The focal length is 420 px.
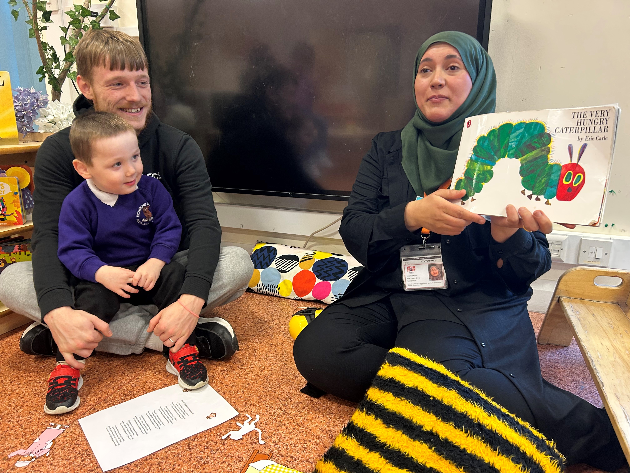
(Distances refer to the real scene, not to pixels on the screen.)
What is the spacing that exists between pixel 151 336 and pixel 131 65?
2.80 ft

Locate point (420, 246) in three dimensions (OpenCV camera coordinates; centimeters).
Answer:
(29, 3, 116)

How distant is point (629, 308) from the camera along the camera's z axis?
1196mm

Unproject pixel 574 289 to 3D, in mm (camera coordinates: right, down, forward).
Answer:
(804, 165, 1304)

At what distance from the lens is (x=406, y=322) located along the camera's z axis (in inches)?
43.4

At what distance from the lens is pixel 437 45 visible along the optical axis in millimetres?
1142

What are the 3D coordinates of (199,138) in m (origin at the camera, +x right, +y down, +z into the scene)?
(-0.55, -0.47, 2.01)

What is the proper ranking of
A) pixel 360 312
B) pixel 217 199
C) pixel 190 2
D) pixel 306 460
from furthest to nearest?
1. pixel 217 199
2. pixel 190 2
3. pixel 360 312
4. pixel 306 460

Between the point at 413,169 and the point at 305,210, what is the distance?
0.91 metres

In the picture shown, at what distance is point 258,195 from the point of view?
6.77 ft

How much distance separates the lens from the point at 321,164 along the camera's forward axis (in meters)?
1.84

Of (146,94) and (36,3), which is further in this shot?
(36,3)

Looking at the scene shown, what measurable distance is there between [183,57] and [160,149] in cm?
72

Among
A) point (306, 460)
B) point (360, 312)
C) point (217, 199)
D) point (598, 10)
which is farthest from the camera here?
point (217, 199)

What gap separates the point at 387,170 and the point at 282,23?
0.93 m

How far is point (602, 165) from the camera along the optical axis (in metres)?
0.82

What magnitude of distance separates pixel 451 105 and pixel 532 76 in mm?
739

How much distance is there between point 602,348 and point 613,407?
25 centimetres

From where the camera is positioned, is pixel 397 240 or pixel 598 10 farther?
pixel 598 10

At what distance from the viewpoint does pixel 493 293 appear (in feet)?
3.69

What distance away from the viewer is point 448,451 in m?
0.75

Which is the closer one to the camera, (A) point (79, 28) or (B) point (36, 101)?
(B) point (36, 101)

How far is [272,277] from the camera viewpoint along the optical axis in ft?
6.33
